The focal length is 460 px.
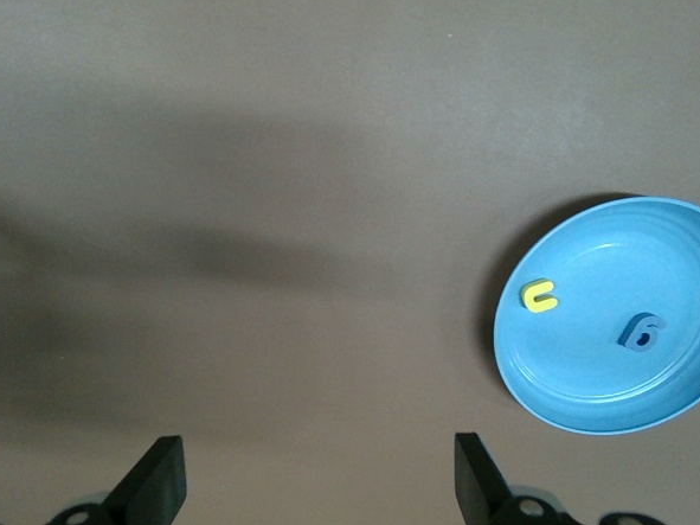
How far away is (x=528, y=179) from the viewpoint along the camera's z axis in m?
0.34

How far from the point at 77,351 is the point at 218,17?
0.945 ft

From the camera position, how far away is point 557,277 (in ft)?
1.17

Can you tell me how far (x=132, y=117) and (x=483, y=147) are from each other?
0.25 metres

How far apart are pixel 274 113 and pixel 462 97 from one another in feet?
0.44

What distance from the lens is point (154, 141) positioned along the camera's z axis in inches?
13.11

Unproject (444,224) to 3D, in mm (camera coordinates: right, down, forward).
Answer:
(72, -29, 349)

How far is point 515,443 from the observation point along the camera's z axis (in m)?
0.41

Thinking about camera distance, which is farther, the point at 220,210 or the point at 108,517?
the point at 220,210

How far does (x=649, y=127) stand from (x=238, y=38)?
0.30 m

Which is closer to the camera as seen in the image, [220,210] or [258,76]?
[258,76]

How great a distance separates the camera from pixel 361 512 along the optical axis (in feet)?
1.41

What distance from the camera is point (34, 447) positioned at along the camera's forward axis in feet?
1.35

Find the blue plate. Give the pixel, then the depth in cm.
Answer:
(680, 396), 36.7 cm

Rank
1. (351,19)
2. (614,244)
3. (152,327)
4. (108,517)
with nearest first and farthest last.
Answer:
(108,517) → (351,19) → (614,244) → (152,327)

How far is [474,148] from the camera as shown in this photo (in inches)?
13.09

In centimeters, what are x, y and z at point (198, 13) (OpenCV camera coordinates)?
(-10.2, -16.7, 30.9)

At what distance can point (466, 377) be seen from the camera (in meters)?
0.39
